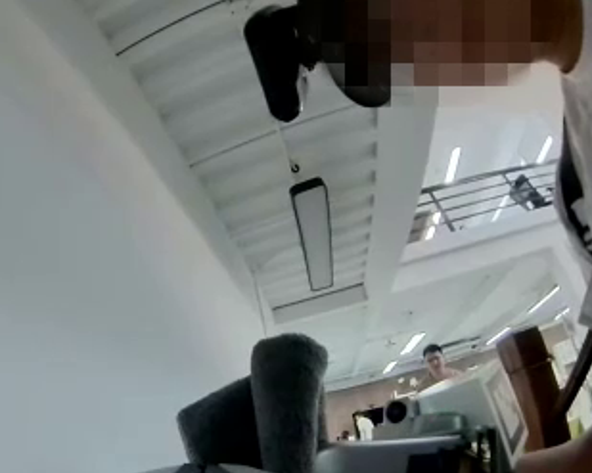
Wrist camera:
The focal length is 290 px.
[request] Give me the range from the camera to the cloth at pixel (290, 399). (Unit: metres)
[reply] It's 0.113 metres away.
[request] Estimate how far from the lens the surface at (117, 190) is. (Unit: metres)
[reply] I'd estimate 0.664 metres.
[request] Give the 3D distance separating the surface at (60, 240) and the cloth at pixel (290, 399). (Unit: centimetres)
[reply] Estimated: 48.4 centimetres.
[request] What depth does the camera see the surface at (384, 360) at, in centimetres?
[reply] Roughly 659.2 centimetres from the viewpoint.
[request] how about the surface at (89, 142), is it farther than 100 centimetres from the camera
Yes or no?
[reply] No.
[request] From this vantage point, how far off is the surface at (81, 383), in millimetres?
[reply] About 314 millimetres from the camera.
